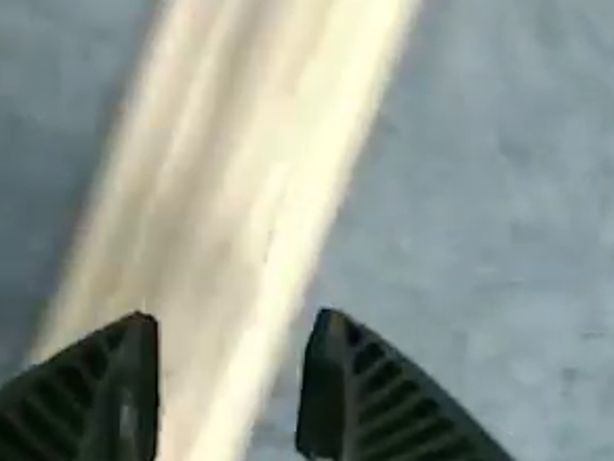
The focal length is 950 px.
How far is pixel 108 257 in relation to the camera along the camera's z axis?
157 millimetres

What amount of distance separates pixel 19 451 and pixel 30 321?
6.0 cm

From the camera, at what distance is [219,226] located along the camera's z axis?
0.523ft

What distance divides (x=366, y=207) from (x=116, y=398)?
0.220 ft

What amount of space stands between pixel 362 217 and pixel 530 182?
0.099 feet

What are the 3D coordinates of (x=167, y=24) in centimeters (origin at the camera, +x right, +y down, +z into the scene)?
(-2.4, -3.6, 16.3)

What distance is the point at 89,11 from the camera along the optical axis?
16.4 cm

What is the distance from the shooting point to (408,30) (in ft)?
0.556

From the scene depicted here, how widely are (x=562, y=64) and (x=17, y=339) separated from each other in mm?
106

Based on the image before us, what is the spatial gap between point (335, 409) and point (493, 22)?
8.8cm

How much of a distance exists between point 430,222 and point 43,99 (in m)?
0.070

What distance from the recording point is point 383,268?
0.164m

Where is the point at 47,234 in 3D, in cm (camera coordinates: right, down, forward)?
(-4.4, 0.1, 15.8)

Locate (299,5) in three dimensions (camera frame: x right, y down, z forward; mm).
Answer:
(-1, -40, 166)

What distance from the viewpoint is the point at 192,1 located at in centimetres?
16.4

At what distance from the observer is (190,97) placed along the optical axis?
0.531ft

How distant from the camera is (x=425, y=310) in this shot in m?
0.163

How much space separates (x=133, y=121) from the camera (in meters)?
0.160
